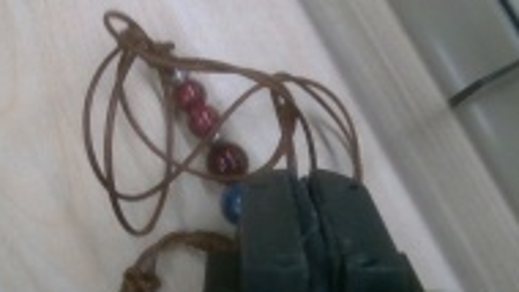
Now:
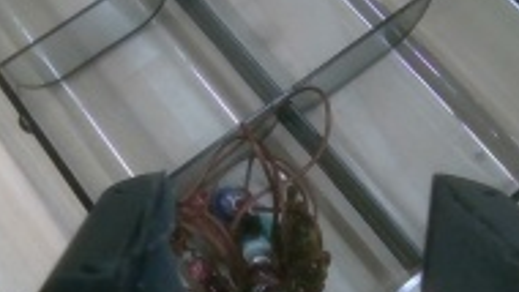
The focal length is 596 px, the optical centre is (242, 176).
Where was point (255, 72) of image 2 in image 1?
out of view
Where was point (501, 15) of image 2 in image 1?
out of view
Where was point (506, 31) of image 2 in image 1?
out of view
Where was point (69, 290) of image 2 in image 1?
on the gripper
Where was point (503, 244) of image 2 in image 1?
on the gripper
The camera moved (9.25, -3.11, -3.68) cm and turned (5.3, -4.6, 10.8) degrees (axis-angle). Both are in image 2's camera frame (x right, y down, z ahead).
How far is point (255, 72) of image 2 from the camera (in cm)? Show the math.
In image 1: out of view, so can't triangulate
Estimated depth ≈ 19.9 cm
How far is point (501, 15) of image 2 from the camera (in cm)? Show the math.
In image 1: out of view, so can't triangulate
Estimated depth ≈ 20.3 cm
